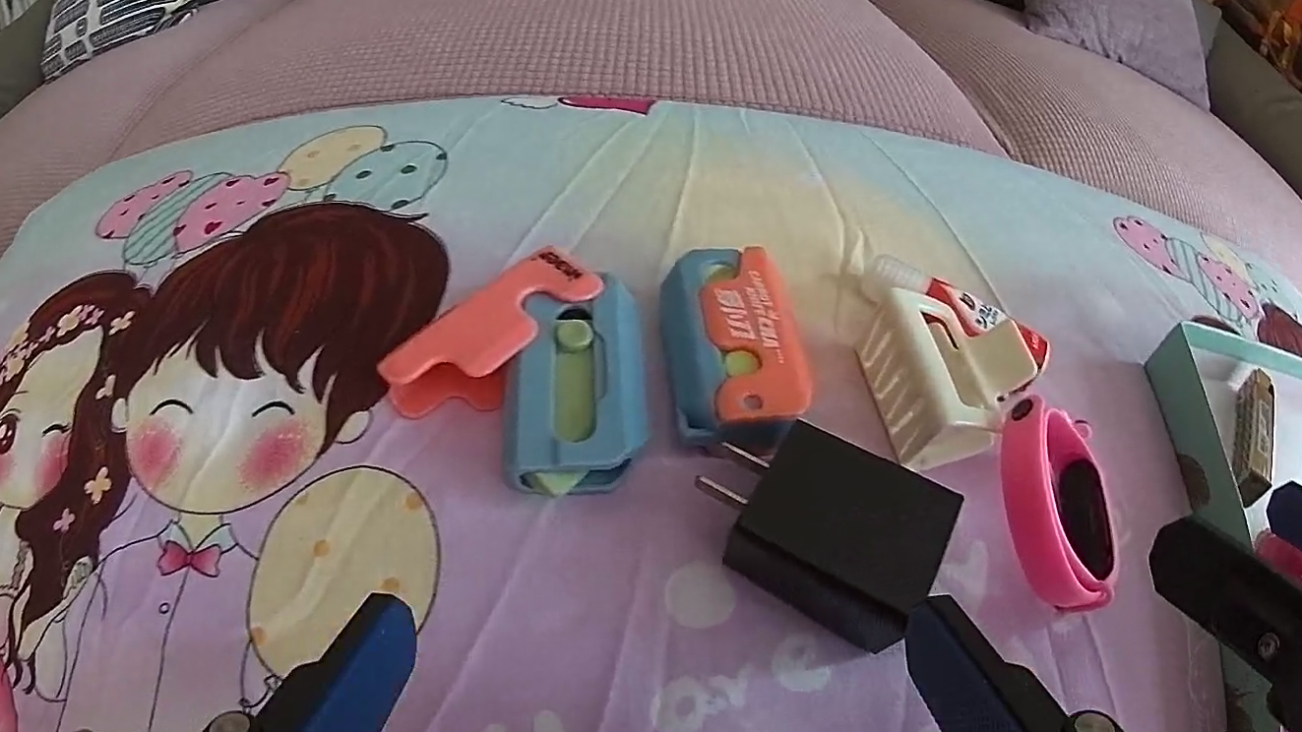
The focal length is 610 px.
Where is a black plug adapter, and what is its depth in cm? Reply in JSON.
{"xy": [842, 533], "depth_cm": 13.7}
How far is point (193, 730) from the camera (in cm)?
11.5
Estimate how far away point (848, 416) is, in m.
0.184
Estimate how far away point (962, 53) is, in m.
0.477
